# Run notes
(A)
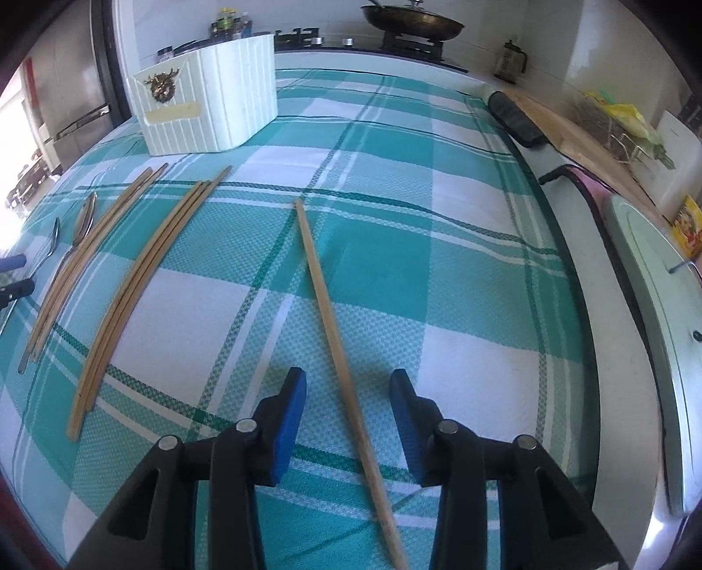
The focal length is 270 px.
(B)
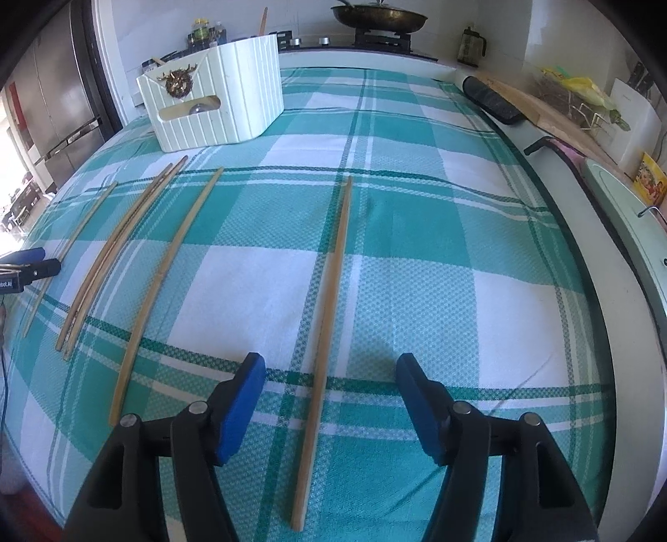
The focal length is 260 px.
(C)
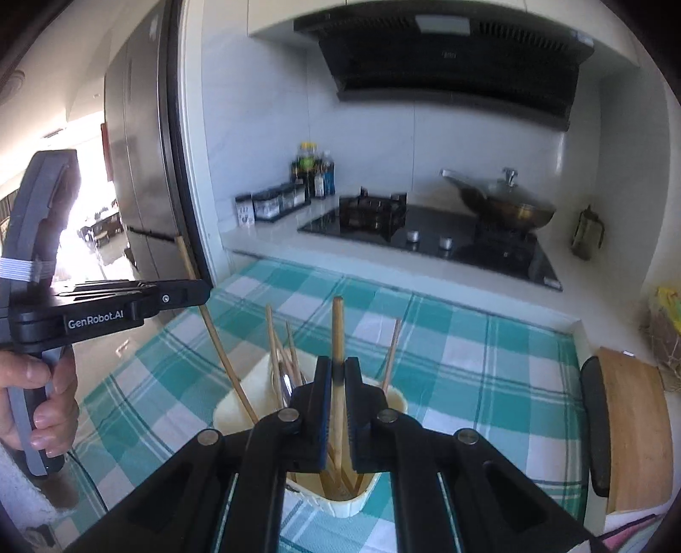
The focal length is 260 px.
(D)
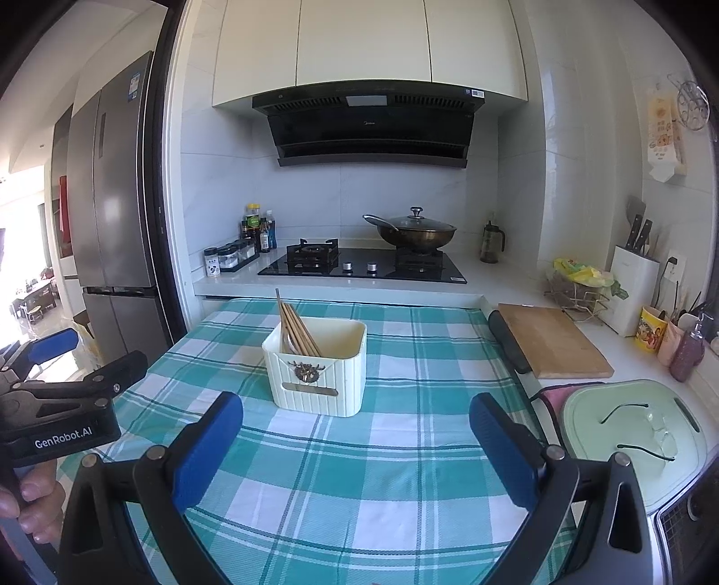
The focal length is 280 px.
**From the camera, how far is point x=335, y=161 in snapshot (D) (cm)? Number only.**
114.9

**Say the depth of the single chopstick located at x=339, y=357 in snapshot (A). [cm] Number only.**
13.1

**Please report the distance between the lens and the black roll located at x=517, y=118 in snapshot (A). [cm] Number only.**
25.2

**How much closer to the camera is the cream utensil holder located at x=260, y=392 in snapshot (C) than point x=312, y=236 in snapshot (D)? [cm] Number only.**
111.9

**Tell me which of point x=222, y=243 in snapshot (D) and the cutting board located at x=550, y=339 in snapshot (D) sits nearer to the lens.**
cutting board located at x=550, y=339 in snapshot (D)

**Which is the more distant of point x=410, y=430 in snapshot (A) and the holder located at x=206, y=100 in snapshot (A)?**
holder located at x=206, y=100 in snapshot (A)

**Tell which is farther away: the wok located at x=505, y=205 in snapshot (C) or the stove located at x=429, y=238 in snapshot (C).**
stove

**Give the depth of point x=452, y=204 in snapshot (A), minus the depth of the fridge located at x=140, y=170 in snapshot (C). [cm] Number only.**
-57.3

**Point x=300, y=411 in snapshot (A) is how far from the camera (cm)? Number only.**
10.7

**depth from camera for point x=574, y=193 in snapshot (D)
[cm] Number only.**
67.6

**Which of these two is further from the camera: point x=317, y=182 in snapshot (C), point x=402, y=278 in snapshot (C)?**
point x=317, y=182 in snapshot (C)

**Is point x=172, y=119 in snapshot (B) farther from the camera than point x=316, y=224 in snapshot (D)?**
nope

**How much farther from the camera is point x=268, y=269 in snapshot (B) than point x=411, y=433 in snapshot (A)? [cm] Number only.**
7.2

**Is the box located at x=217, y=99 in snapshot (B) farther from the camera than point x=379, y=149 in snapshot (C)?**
nope

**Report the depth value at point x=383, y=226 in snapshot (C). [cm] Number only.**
76.4

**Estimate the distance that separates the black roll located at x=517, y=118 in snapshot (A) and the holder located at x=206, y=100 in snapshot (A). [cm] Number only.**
38.8

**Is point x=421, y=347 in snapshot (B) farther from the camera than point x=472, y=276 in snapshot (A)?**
nope

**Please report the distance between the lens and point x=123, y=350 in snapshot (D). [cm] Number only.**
112.2

